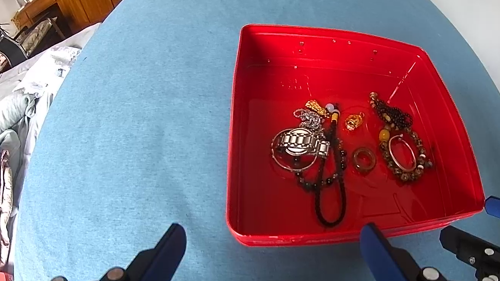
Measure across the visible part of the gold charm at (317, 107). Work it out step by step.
Actual size: about 3.1 cm
Edge pixels: (307, 101), (329, 115)
Size in the image = sqrt((329 - 307)^2 + (115 - 101)^2) = 26 px
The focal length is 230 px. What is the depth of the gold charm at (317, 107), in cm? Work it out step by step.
Distance from the camera = focal length * actual size / size in the image = 230 * 3.1 / 26 = 27.4 cm
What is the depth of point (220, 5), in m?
0.359
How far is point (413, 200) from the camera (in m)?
0.228
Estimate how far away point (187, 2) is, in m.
0.366
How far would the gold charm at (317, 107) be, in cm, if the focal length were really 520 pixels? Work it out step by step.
Distance from the camera = focal length * actual size / size in the image = 520 * 3.1 / 26 = 62.0 cm
